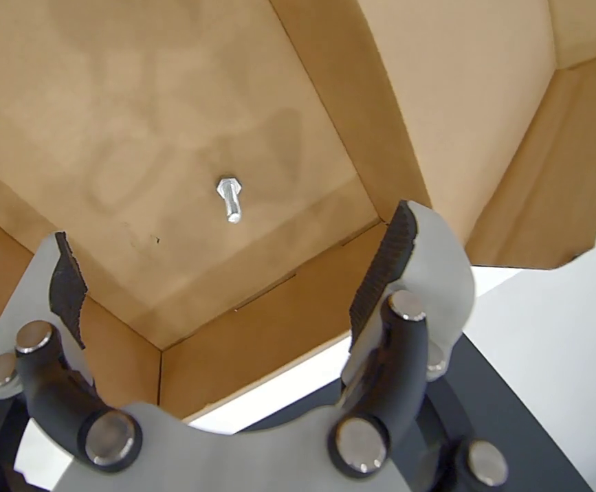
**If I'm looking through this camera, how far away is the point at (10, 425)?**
7 cm

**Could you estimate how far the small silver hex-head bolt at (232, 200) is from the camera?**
18 cm

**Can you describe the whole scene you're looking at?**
I'm looking down into an open brown cardboard box with a small silver bolt lying on its bottom. My two gripper fingers, grey with dark ridged pads, reach in from the lower part of the view. Beyond the box there are white and dark surfaces.

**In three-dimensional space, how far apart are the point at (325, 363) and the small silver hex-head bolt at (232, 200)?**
22 cm

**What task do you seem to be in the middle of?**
Picking a small metal part from a container

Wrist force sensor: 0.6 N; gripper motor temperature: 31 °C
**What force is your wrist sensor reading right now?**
0.6 N

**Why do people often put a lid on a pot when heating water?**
A lid keeps the heat in, so the water boils faster.

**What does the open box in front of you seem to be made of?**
It looks like it's made of brown cardboard.

